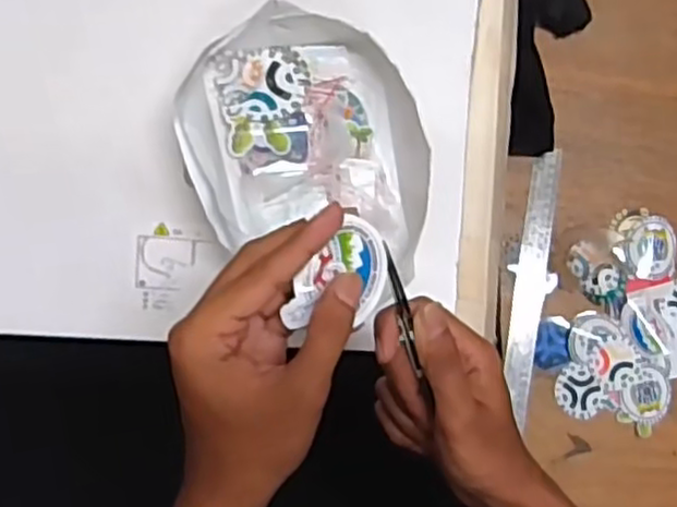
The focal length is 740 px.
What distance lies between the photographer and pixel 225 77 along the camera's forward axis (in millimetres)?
560

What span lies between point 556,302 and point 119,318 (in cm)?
40.2

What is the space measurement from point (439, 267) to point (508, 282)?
0.194m

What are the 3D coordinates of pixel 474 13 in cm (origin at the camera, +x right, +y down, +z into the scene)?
(10.5, -17.7, 57.1)

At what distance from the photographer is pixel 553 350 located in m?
0.716

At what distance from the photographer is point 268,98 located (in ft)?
1.795

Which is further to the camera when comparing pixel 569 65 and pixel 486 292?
pixel 569 65

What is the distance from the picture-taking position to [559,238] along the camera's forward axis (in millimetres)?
732

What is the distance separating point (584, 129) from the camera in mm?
735

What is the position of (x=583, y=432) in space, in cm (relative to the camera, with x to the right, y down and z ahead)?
(24.8, 18.1, 70.6)

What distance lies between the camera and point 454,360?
15.44 inches

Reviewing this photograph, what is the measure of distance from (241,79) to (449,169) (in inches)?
6.11

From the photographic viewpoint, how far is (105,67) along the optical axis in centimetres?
57.1

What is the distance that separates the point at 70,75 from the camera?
57.2 centimetres

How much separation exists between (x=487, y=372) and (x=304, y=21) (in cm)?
27.1

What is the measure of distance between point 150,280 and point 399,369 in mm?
222

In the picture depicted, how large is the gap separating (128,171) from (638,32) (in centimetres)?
50.8

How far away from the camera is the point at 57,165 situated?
569 millimetres

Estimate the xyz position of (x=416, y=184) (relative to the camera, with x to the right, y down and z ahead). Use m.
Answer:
(0.060, -0.049, 0.554)

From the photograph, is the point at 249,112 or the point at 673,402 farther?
the point at 673,402
